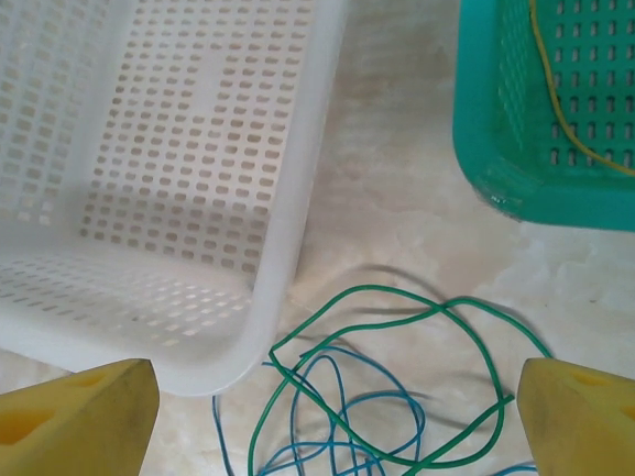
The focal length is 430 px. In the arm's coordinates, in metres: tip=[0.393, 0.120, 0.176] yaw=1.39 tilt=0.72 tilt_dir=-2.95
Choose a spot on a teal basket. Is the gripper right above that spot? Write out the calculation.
Teal basket: at (613, 22)
Going straight down, the gripper lands at: (424, 334)
Offset right in the picture ≈ 0.116 m
Offset up in the picture ≈ 0.172 m
Picture right, in the arm's axes = (cos(yaw), sin(yaw)) = (cos(1.39), sin(1.39)) = (0.180, 0.984)
Picture up, in the arm's axes = (-sin(yaw), cos(yaw)) = (-0.984, 0.180)
Move = offset right × picture right + offset up × picture up = 0.116 × (0.180, 0.984) + 0.172 × (-0.984, 0.180) = (-0.148, 0.145) m
Goal = tip + move = (0.393, 0.120) + (-0.148, 0.145) = (0.245, 0.265) m
Distance to move = √((-0.148)² + 0.145²) = 0.207 m
Lined up (within 0.02 m)? 0.207 ≥ 0.02, so no
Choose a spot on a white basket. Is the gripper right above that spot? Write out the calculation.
White basket: at (157, 79)
Going straight down, the gripper lands at: (424, 334)
Offset right in the picture ≈ -0.187 m
Offset up in the picture ≈ 0.184 m
Picture right, in the arm's axes = (cos(yaw), sin(yaw)) = (cos(1.39), sin(1.39)) = (0.180, 0.984)
Picture up, in the arm's axes = (-sin(yaw), cos(yaw)) = (-0.984, 0.180)
Move = offset right × picture right + offset up × picture up = -0.187 × (0.180, 0.984) + 0.184 × (-0.984, 0.180) = (-0.215, -0.151) m
Goal = tip + move = (0.393, 0.120) + (-0.215, -0.151) = (0.178, -0.031) m
Distance to move = √((-0.215)² + (-0.151)²) = 0.263 m
Lined up (within 0.02 m)? 0.263 ≥ 0.02, so no
